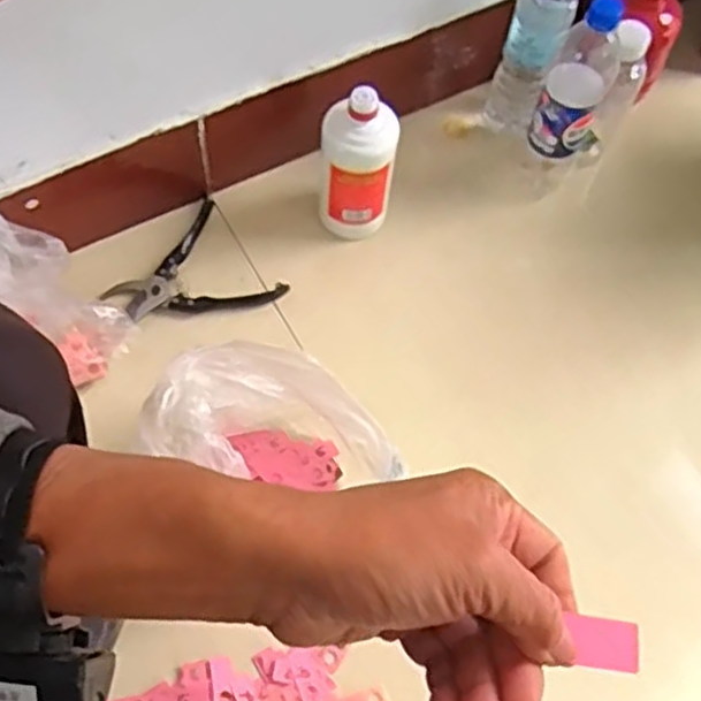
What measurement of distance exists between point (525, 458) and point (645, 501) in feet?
0.44

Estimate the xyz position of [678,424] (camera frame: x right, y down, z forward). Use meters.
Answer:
(0.365, 0.083, 0.938)

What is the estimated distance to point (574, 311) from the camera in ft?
3.23

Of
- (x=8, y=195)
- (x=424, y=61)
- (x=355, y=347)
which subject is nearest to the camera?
(x=8, y=195)

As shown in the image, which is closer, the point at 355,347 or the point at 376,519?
the point at 376,519

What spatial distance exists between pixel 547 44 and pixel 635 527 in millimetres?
533

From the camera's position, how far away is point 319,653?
750 millimetres

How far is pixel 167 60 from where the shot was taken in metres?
0.79

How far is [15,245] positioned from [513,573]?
59.2 centimetres

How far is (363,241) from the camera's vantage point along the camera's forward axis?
955 millimetres

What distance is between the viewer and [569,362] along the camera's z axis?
97.0 cm

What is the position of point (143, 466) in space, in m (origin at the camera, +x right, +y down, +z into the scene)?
(-0.076, 0.043, 0.298)

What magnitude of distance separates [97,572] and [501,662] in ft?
0.52

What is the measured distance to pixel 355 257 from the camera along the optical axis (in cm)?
95.1

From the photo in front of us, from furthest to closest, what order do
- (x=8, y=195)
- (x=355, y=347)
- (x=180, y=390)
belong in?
(x=355, y=347)
(x=8, y=195)
(x=180, y=390)

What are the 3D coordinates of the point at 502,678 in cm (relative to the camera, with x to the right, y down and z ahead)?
(5.8, 12.6, 31.1)

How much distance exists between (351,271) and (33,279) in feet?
1.14

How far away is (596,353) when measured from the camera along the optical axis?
38.20 inches

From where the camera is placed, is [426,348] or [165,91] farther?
[426,348]

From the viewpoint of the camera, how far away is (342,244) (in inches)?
37.54

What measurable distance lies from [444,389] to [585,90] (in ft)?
1.13

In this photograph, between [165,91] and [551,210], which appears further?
[551,210]

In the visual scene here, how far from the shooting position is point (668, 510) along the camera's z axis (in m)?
0.90
